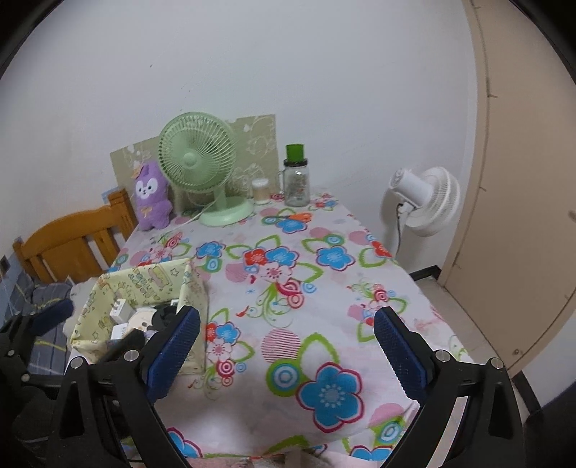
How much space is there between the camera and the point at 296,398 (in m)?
0.227

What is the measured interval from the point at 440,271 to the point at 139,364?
5.331 feet

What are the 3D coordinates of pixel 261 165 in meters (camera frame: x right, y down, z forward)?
(-0.082, -0.275, 0.711)

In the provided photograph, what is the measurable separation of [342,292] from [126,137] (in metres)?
0.793

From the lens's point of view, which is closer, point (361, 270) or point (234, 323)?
point (234, 323)

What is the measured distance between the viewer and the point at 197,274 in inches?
13.18

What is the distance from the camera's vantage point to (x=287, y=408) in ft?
0.713

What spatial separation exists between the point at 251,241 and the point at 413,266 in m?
1.099

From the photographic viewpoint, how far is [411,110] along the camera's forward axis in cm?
66.7

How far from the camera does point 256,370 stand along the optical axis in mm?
265

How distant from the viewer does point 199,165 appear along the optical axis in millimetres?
470

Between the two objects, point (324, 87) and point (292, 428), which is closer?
point (292, 428)

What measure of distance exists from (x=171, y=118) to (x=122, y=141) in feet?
0.646

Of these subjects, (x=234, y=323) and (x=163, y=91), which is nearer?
(x=234, y=323)

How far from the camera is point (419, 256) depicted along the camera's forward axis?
3.770 ft

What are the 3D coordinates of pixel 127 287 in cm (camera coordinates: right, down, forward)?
(-28.2, 7.3, 31.6)

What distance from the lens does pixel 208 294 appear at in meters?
0.389

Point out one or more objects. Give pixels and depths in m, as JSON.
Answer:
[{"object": "white plug", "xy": [119, 309], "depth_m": 0.291}]
